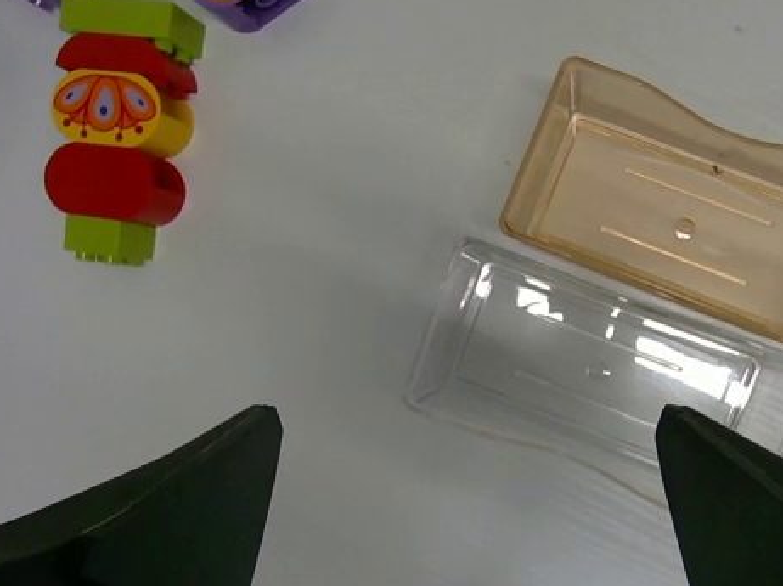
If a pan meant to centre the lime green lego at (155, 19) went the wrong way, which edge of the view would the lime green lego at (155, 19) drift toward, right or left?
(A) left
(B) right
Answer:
(A) left
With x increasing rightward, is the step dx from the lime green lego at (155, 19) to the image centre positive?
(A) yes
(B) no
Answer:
(A) yes
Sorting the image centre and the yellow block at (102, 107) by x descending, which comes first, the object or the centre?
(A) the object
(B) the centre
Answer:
(B) the centre
